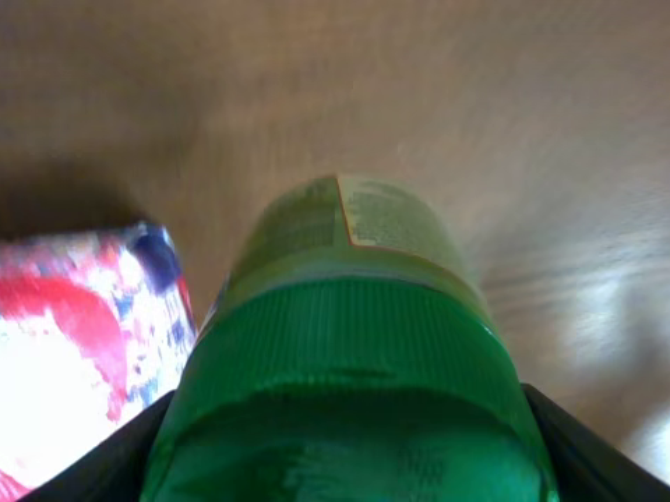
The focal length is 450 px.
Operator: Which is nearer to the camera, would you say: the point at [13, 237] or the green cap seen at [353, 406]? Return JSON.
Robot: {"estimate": "green cap seen at [353, 406]"}
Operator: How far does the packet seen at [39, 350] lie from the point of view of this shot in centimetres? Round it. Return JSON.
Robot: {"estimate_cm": 20}
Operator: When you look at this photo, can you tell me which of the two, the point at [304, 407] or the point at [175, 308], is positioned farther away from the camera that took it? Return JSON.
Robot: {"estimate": "point at [175, 308]"}
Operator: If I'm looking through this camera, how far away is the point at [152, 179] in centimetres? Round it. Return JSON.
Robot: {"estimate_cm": 25}
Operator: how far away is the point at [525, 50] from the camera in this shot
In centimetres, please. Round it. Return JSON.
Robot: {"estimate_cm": 24}
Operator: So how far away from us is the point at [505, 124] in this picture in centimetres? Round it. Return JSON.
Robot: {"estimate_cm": 25}
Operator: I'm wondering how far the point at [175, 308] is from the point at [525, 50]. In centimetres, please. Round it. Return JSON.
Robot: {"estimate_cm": 22}
